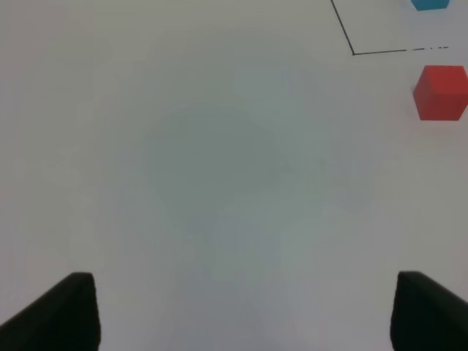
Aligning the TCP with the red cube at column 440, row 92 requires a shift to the right.
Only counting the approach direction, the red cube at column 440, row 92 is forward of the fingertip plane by 0.331 meters.
